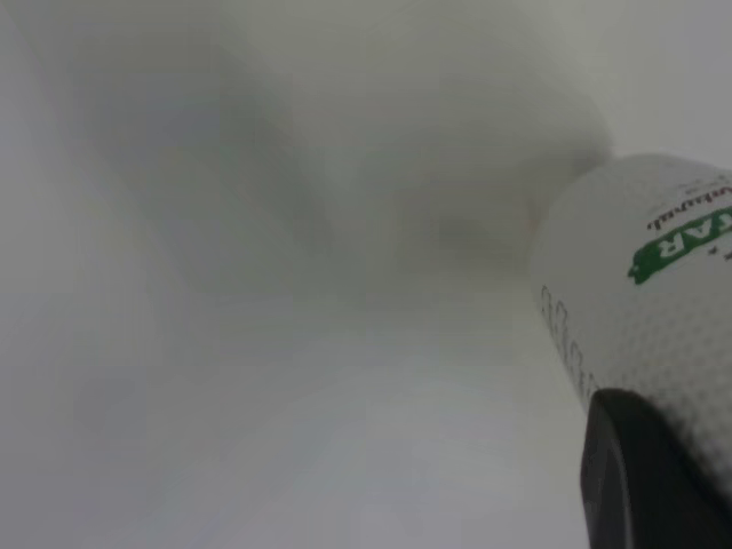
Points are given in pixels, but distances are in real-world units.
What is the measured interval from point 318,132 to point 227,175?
0.032 meters

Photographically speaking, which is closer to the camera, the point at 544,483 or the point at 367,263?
the point at 367,263

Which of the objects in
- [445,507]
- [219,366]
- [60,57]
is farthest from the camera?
[445,507]

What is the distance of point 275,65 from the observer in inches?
8.55

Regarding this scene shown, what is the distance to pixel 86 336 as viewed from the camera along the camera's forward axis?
220mm

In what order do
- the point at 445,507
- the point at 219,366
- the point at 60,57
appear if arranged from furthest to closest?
the point at 445,507 → the point at 219,366 → the point at 60,57

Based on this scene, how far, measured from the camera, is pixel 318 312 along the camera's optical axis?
0.235m

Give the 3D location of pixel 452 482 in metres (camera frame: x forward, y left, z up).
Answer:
(0.258, -0.029, -0.073)

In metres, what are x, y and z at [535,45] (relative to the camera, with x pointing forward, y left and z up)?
(0.233, -0.054, 0.079)

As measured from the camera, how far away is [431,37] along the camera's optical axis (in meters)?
0.226

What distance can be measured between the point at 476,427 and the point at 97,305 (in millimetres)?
137

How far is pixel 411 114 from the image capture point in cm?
23.0

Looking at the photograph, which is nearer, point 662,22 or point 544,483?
point 662,22

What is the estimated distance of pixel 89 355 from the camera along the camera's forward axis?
221mm

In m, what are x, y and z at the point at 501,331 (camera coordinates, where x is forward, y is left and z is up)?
(0.251, -0.046, -0.017)

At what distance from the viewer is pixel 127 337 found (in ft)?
0.731

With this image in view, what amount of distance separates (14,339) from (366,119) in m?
0.128

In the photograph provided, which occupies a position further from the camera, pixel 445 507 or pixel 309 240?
pixel 445 507

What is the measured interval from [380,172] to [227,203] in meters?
0.051

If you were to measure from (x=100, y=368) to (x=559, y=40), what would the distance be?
0.183m

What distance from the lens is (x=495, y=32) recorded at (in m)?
0.230

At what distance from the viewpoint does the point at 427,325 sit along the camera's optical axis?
0.245 meters

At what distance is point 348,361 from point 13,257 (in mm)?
109
